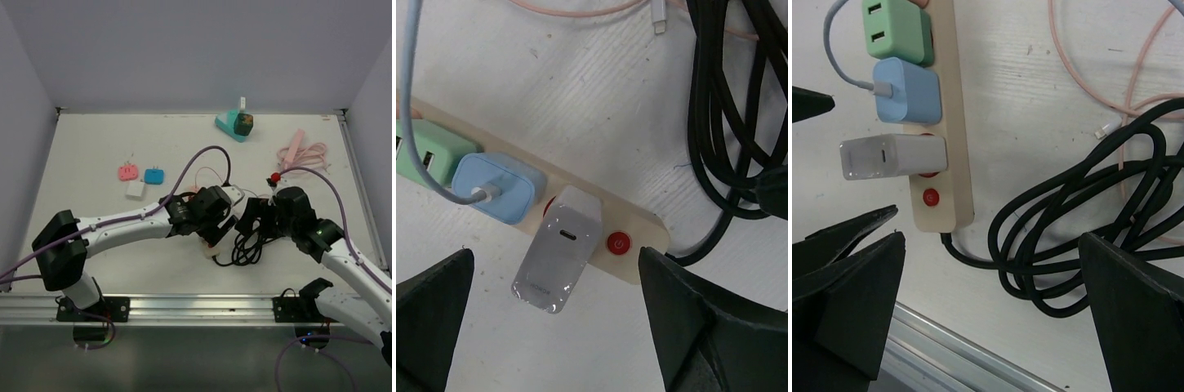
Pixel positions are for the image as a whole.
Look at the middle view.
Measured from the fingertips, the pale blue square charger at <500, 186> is 46 mm away.
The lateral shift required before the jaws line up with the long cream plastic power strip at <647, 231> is 56 mm to the right.
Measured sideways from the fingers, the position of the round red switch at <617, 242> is 37 mm to the right.
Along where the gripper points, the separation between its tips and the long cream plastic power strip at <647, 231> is 42 mm.
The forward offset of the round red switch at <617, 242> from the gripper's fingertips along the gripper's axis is 37 mm.
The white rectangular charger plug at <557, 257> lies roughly 7 mm from the fingertips.
